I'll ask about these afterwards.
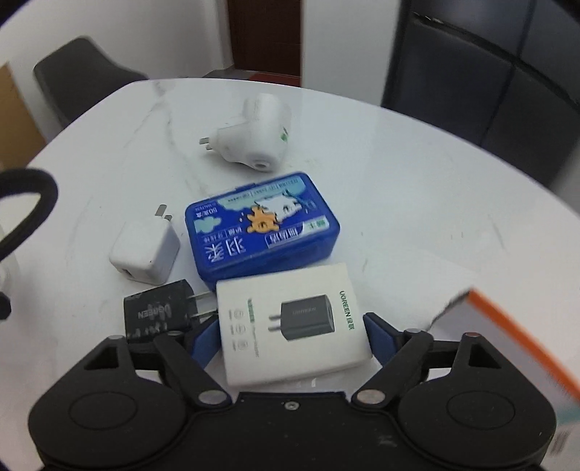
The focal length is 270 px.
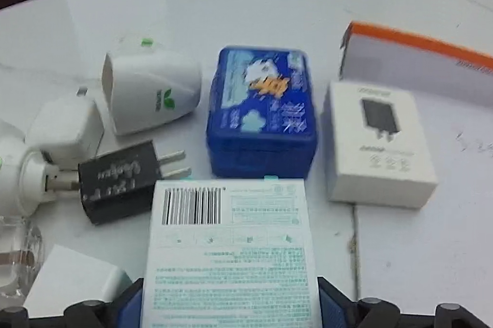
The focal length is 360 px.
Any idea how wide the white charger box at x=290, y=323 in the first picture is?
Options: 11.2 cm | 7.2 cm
7.2 cm
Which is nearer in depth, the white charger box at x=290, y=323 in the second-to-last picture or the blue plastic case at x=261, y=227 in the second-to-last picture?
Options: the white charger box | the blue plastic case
the white charger box
